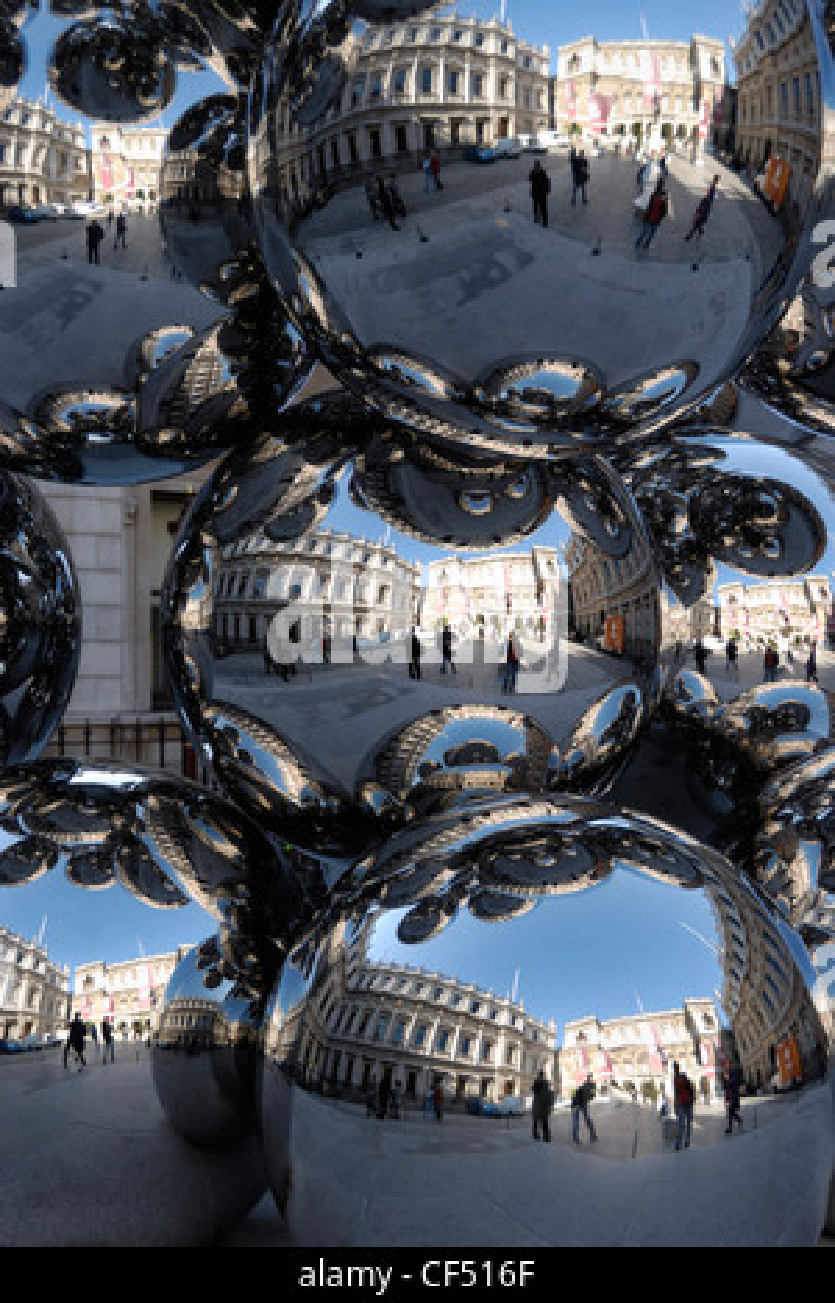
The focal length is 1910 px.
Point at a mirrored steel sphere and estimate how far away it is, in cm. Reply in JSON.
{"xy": [410, 625], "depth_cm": 365.2}
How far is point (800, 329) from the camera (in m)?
4.091
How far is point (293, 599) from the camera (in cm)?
368.6
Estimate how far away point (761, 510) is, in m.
4.152
